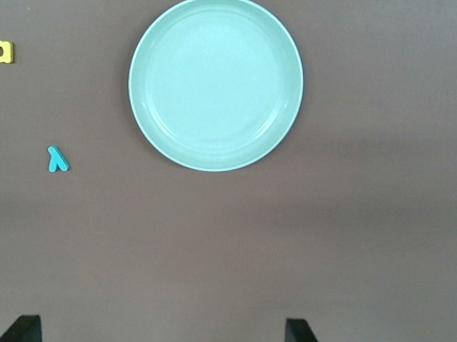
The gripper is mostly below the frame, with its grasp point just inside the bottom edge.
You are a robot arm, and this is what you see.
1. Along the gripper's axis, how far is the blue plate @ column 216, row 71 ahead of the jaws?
34.1 centimetres.
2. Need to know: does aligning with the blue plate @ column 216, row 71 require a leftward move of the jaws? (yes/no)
No.
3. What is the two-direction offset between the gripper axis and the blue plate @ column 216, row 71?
Right by 4.0 centimetres / up by 14.6 centimetres.
